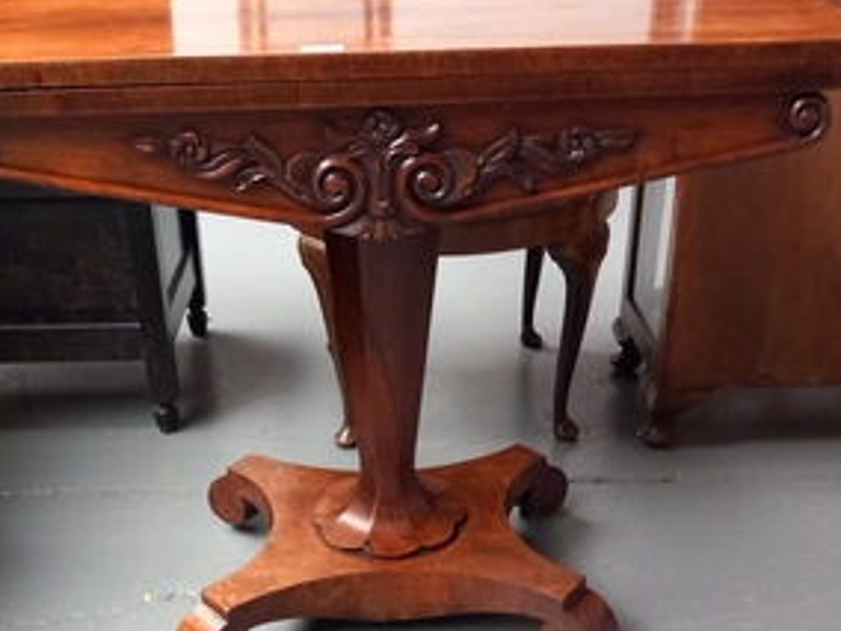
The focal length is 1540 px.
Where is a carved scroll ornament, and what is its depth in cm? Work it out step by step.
Location: (389, 170)
Opposite edges: (146, 152), (632, 140)
Apparent size = sqrt((632 - 146)**2 + (152 - 140)**2) = 486 px
Actual size ~ 44.1 cm
Distance from the camera = focal length * actual size / apparent size = 1540 * 44.1 / 486 = 139.7 cm
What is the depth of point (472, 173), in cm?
139.9
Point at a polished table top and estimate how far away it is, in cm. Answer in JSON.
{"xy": [392, 34], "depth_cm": 140.7}
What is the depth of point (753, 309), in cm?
197.1
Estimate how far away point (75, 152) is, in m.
1.39
